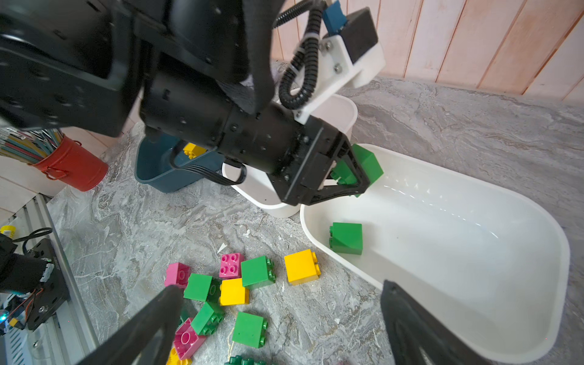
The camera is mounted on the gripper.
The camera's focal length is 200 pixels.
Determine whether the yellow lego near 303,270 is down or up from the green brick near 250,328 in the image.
up
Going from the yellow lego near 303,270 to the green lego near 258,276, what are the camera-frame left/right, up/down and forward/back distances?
left by 6.0 cm, then down by 1.3 cm, then forward by 1.1 cm
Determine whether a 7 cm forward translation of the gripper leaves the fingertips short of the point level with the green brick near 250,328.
yep
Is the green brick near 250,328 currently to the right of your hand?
nope
